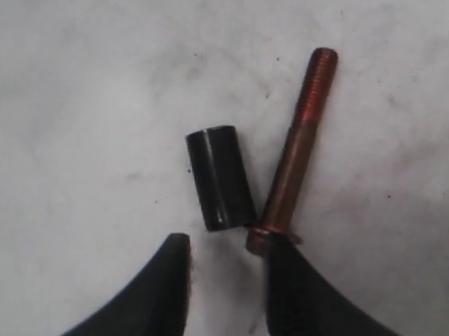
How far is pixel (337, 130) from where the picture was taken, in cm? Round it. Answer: It's about 13 cm away.
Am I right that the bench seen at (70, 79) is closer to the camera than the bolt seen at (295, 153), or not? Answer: No
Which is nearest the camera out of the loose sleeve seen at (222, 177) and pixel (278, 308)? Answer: It's pixel (278, 308).
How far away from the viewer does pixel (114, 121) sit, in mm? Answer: Approximately 148 mm.
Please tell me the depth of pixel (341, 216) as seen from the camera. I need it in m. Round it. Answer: The depth is 0.13 m.
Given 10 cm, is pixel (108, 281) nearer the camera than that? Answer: No
